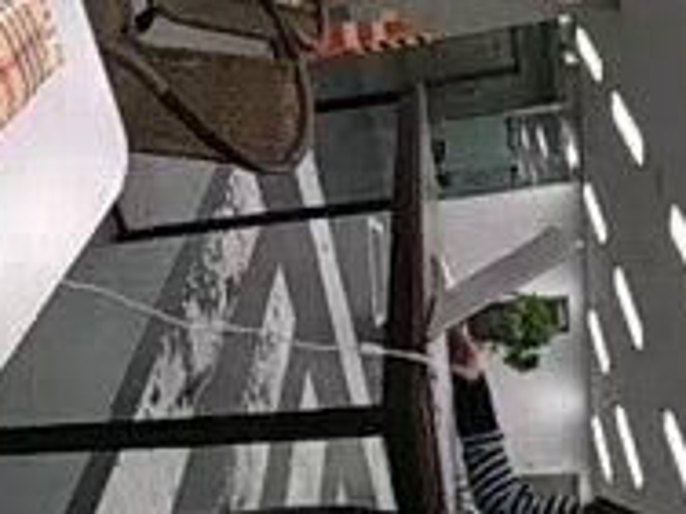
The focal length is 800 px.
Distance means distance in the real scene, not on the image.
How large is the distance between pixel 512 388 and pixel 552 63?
12.649ft

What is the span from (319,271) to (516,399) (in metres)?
5.204

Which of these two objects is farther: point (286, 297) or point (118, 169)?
point (286, 297)

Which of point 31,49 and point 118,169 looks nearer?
point 31,49

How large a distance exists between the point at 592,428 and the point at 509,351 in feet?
4.483

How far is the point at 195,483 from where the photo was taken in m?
2.750

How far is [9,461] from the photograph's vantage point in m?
1.766

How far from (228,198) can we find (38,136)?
3040 millimetres

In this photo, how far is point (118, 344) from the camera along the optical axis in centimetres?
234.6

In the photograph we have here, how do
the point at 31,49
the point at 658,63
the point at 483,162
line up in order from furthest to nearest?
1. the point at 483,162
2. the point at 658,63
3. the point at 31,49

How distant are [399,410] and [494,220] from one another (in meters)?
8.631

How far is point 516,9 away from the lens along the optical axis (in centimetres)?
783.6

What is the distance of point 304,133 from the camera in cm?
151.3

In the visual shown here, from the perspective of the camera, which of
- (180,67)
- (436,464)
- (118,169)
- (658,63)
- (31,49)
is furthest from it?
(658,63)

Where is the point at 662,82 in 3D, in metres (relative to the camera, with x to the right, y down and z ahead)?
(2.551, -1.414, 6.414)

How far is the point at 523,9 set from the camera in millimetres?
7830

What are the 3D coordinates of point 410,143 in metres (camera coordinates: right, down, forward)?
(0.143, -0.246, 1.713)

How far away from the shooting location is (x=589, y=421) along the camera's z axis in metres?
9.657

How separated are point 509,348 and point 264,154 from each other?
8333 millimetres

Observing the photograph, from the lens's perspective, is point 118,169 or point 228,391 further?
point 228,391

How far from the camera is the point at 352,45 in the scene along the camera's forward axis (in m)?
4.635

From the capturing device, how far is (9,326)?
40.4 centimetres

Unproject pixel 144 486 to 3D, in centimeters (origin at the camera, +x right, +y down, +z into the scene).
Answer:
(-59.7, 68.5, 238.5)
